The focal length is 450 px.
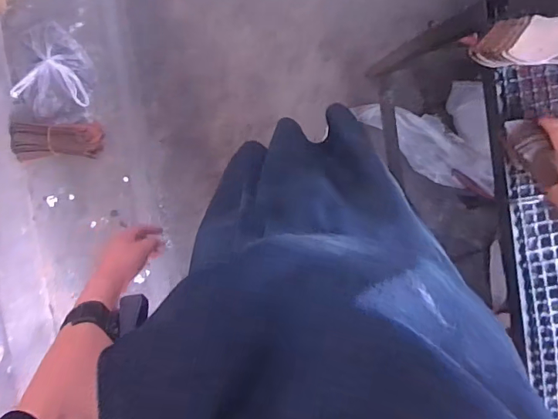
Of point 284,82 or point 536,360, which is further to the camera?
point 284,82

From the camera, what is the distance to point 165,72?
128.8 cm

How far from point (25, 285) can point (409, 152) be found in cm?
107.0

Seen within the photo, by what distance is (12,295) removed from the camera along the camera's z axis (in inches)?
40.02

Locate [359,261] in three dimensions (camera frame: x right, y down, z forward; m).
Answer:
(0.057, 0.037, 0.346)

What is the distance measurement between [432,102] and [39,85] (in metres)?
1.043

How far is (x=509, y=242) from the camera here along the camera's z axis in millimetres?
652

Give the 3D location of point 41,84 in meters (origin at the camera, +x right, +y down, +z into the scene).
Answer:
(-0.584, -0.307, 1.033)

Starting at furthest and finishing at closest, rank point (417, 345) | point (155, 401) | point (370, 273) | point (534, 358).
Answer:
point (534, 358) → point (370, 273) → point (417, 345) → point (155, 401)

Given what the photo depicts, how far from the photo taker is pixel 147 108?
51.13 inches

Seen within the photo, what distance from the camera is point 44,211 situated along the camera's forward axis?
1.153 meters

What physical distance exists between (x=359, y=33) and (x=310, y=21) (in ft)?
0.459

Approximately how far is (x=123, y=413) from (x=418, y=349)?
0.148m

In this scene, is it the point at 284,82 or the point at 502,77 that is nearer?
the point at 502,77

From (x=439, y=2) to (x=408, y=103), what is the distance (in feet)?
0.945

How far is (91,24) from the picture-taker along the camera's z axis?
1.089 m

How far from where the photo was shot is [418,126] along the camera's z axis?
4.163ft

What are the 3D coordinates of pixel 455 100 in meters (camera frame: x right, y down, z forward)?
(0.475, -0.300, 1.273)

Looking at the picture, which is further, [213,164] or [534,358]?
[213,164]

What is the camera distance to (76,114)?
1110mm

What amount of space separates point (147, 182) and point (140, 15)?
1.629 ft

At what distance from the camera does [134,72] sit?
1.258 m

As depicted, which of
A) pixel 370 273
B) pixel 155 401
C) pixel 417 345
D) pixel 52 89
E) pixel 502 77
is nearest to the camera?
pixel 155 401
